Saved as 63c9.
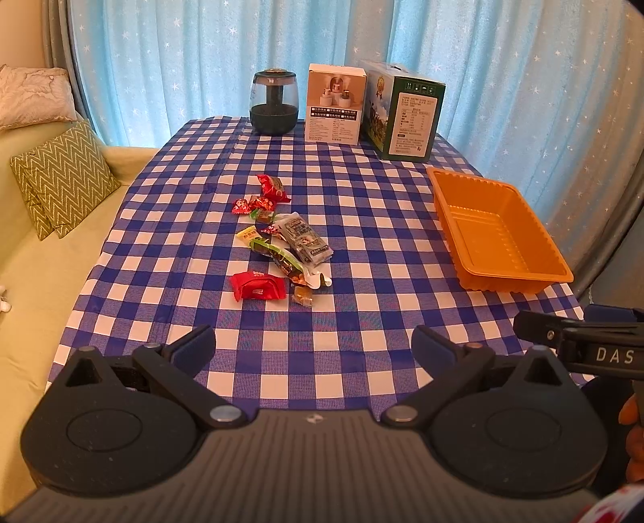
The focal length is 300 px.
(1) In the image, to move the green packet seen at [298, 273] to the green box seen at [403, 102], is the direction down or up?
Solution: up
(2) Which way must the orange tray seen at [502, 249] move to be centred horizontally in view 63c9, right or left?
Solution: left
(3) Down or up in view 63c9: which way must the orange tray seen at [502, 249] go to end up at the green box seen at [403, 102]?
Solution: up
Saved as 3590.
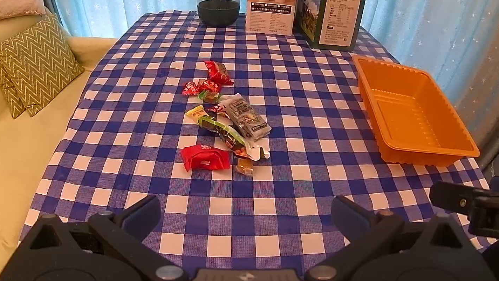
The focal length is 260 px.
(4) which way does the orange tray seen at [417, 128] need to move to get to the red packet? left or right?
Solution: left
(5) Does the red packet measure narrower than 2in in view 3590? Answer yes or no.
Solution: Yes.
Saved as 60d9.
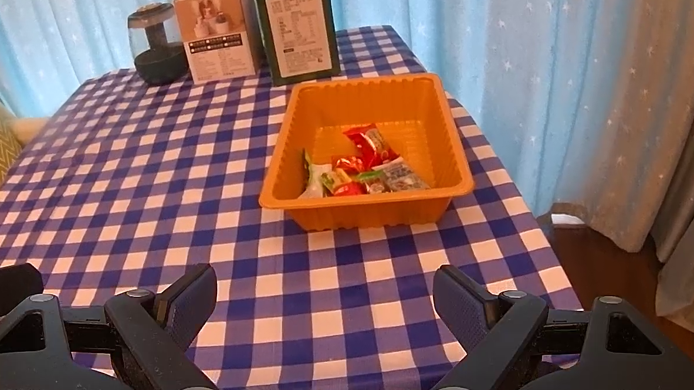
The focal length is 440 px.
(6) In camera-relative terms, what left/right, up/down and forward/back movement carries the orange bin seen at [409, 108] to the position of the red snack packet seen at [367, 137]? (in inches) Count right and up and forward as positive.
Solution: (-2.8, -1.9, -3.1)
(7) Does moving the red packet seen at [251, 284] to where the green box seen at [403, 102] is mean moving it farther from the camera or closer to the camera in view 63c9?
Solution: farther
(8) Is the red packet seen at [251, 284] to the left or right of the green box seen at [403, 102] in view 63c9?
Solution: left
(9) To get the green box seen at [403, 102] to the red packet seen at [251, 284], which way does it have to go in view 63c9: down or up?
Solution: down
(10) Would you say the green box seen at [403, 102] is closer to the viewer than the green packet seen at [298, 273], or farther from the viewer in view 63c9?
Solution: farther
